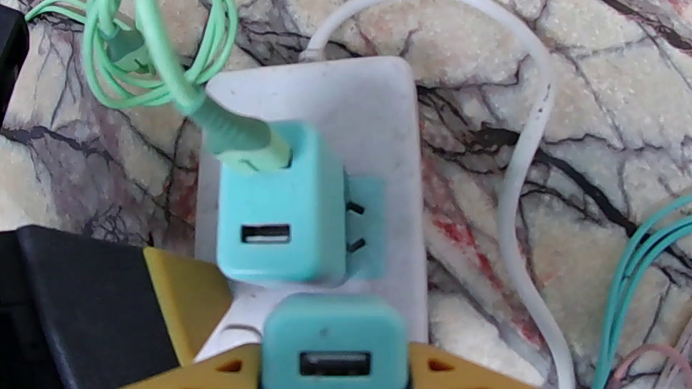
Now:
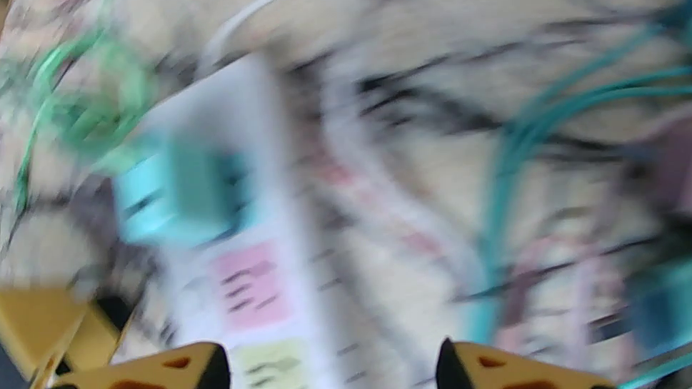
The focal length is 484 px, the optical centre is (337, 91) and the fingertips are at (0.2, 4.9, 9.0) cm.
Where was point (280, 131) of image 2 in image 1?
[418, 165]
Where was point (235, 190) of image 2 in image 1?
[350, 226]
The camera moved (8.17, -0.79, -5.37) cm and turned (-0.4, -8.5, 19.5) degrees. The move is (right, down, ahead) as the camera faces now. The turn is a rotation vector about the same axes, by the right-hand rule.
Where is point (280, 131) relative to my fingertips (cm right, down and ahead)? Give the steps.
Match in image 1: (418, 165)
Lens distortion: small
Without the rotation = (418, 165) rotated by (0.4, 8.5, -19.5) degrees = (513, 120)
Shift in x = 513 - 280 = 233 px
Pixels from centre = 513 - 337 = 176 px
Depth = (focal length × move right - pixels from centre × move ahead) / shift = (484 × 8.17 - 176 × (-5.37)) / 233 = (3954.28 - (-945.12)) / 233 = 4899.4 / 233 = 21.0 cm
Right of the camera = (x - centre x) × depth / focal length = (280 - 337) × 21.0 / 484 = -2.5 cm
Down from the camera = (y - centre y) × depth / focal length = (131 - 91) × 21.0 / 484 = 1.7 cm
From the fingertips = (right, down, depth) - fingertips = (-2.5, 1.7, 21.0) - (0.2, 4.9, 9.0) = (-2.7, -3.2, 12.0) cm
Is that point where the fingertips would close? no
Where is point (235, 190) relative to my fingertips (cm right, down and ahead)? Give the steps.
Match in image 1: (350, 226)
Lens distortion: small
Without the rotation = (350, 226) rotated by (0.4, 8.5, -19.5) degrees = (466, 201)
Shift in x = 466 - 235 = 231 px
Pixels from centre = 466 - 337 = 129 px
Depth = (focal length × move right - pixels from centre × move ahead) / shift = (484 × 8.17 - 129 × (-5.37)) / 231 = (3954.28 - (-692.73)) / 231 = 4647.01 / 231 = 20.1 cm
Right of the camera ≈ -4.4 cm
Down from the camera ≈ 4.3 cm
From the fingertips = (right, down, depth) - fingertips = (-4.4, 4.3, 20.1) - (0.2, 4.9, 9.0) = (-4.6, -0.6, 11.1) cm
Is that point where the fingertips would close? no
